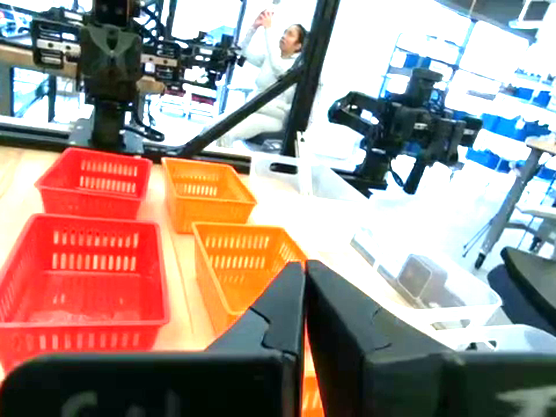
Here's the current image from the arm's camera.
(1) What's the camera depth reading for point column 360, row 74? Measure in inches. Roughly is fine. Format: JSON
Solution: {"value_in": 153}
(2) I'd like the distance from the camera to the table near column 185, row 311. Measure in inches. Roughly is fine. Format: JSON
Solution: {"value_in": 14}
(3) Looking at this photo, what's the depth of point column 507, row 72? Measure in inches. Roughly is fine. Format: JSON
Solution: {"value_in": 155}
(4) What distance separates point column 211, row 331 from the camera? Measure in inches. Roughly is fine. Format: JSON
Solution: {"value_in": 13}
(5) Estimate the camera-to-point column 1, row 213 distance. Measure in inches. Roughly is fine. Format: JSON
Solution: {"value_in": 17}
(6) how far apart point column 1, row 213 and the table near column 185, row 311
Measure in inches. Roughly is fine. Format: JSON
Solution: {"value_in": 10}
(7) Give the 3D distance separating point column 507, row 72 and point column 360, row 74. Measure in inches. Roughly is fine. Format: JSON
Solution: {"value_in": 61}
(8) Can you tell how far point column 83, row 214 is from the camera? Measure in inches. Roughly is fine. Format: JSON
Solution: {"value_in": 17}
